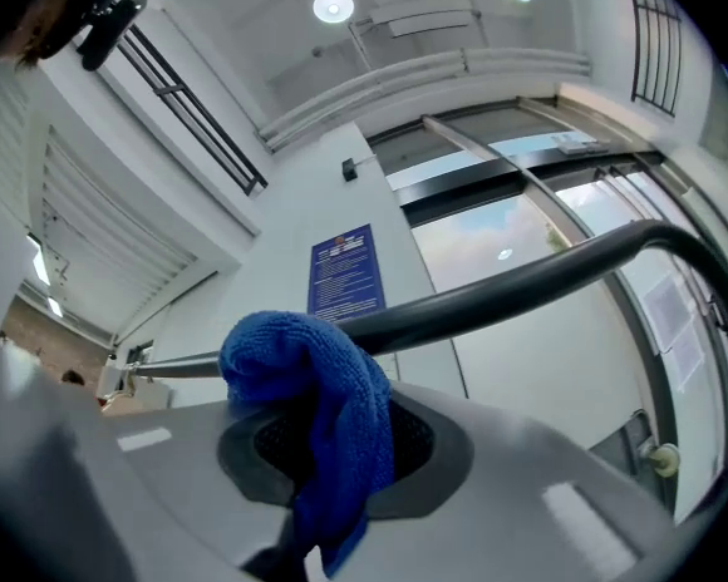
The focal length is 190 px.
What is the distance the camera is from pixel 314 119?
2003 mm

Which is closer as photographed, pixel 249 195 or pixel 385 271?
pixel 385 271

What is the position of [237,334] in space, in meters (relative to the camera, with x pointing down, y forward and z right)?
(0.020, 0.076, -0.057)

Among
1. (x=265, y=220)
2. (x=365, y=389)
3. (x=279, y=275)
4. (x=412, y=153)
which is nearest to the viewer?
(x=365, y=389)

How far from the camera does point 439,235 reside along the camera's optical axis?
1.095 metres

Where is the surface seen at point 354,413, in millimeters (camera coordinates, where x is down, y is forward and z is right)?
(52, 72, -4)

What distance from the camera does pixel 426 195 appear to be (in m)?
1.116

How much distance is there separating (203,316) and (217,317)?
0.224m

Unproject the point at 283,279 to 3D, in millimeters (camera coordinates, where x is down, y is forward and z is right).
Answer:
(-55, 841, -379)

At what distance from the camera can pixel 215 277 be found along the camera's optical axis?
1217 millimetres

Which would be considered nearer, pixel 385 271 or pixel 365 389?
pixel 365 389

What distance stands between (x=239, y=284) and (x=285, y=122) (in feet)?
8.427

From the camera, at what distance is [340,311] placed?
0.624 metres

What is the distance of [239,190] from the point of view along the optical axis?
1.082 meters

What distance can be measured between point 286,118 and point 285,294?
9.123ft

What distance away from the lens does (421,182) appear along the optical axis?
3.910ft

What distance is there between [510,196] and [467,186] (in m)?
0.321

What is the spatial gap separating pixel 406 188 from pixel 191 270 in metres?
1.900

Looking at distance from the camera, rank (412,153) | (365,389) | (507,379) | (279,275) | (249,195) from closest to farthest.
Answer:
(365,389)
(507,379)
(279,275)
(249,195)
(412,153)

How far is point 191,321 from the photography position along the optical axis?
3.546ft

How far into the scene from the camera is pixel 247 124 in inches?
74.02

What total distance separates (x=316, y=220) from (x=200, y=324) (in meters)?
1.039

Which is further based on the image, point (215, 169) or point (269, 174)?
point (269, 174)
